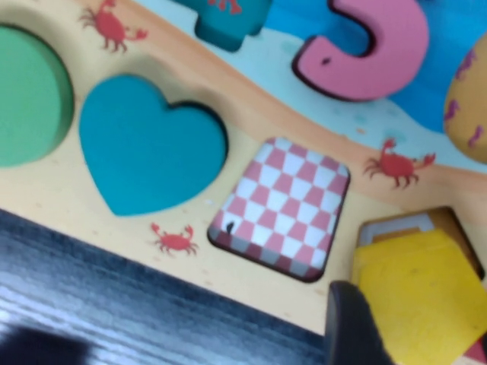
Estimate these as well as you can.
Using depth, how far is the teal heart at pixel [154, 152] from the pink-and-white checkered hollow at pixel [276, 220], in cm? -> About 3.1 centimetres.
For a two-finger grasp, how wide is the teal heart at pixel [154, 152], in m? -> About 0.028 metres.
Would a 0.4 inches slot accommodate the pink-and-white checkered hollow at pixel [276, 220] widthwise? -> No.
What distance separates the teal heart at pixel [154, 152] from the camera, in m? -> About 0.090 metres.
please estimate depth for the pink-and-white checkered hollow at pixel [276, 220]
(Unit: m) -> About 0.102 metres.
